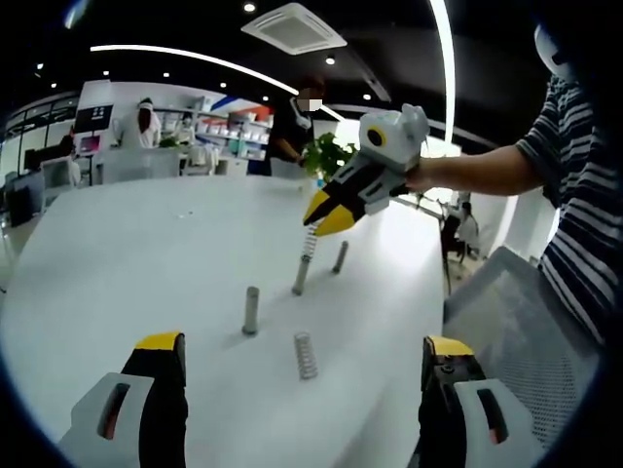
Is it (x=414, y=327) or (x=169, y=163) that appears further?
(x=169, y=163)

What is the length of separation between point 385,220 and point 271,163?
0.980 metres

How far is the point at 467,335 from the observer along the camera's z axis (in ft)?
0.768

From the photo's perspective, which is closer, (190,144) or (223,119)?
(190,144)

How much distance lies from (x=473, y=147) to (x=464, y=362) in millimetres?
5457

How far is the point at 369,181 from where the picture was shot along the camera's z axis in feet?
0.804

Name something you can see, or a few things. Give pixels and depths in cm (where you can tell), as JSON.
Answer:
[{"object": "air-conditioning cassette", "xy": [293, 27]}, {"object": "black ceiling", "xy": [389, 68]}, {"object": "potted plant", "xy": [330, 157], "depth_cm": 86.8}]

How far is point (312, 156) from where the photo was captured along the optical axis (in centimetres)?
91.0

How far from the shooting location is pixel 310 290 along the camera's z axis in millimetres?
298

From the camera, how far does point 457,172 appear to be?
0.785ft

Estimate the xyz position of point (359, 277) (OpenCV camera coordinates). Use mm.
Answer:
(95, 66, 367)

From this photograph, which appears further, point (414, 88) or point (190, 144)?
point (414, 88)

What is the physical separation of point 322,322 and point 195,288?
0.561 ft

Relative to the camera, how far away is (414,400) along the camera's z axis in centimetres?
14.4

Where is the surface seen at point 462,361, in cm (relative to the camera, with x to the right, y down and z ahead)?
(7.2, 5.6, 6.4)

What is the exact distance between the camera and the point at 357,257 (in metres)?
0.447

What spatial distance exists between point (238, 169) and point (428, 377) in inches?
129.72

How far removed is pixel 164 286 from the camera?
0.720 feet
